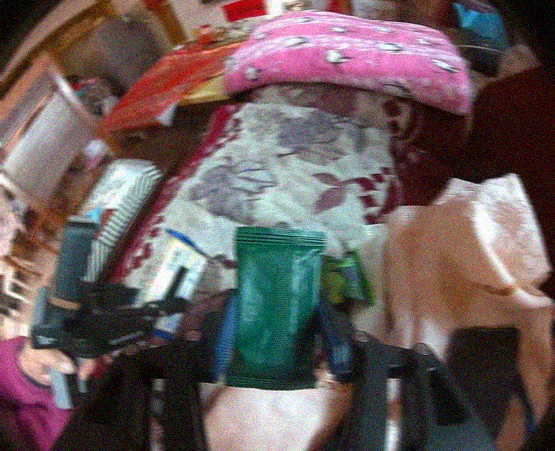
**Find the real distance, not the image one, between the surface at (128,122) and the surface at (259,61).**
Approximately 91.0 centimeters

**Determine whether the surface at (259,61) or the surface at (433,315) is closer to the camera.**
The surface at (433,315)

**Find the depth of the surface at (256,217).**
Approximately 27.3 centimeters

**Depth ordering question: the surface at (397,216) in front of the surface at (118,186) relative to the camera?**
Yes

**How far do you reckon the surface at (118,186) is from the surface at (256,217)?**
Approximately 41.2 centimeters

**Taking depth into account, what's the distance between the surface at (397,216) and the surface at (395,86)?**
Approximately 21.0 centimeters

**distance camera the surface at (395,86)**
Approximately 22.2 centimeters

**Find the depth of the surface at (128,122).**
Approximately 79.9 centimeters

